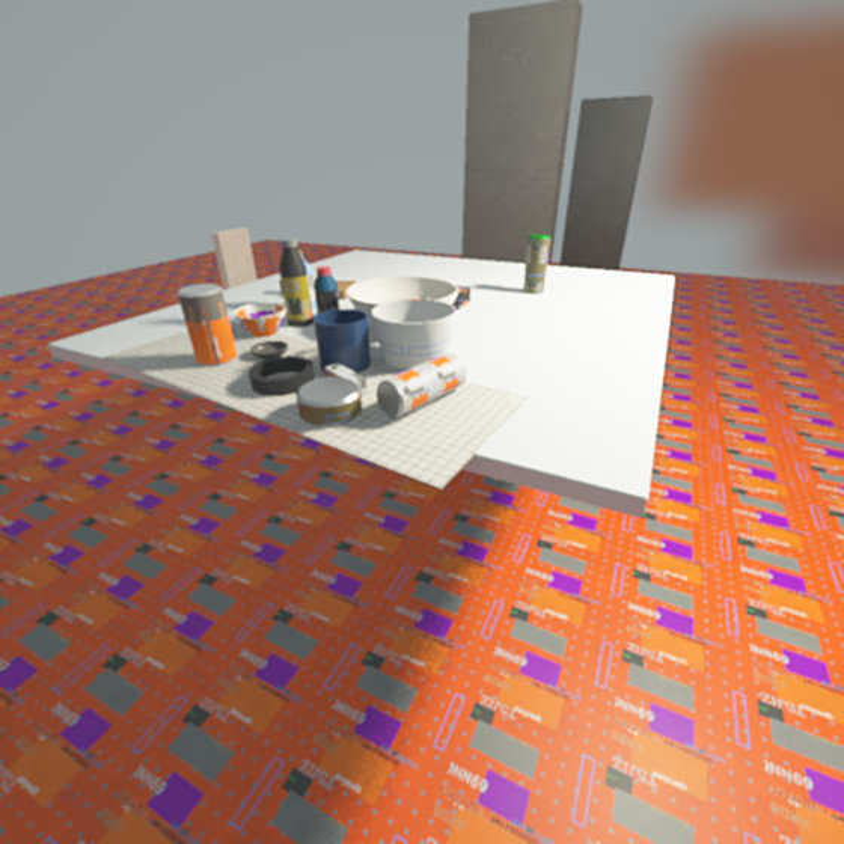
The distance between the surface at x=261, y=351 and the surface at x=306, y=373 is 180 mm.
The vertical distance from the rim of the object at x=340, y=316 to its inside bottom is 78 mm.
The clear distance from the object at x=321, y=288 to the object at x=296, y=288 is 13 mm.
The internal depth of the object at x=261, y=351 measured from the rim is 11 mm.
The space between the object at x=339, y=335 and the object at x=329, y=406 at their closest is 76 mm.
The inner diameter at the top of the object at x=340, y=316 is 80 mm.
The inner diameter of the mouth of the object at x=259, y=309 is 94 mm.
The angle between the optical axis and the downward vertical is 60°.
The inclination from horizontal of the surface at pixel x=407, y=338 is 82°.
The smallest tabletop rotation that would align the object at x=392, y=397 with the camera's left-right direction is 46°.
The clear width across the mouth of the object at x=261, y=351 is 58 mm.
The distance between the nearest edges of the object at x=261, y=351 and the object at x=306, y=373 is 45 mm.
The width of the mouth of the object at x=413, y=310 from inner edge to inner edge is 131 mm.
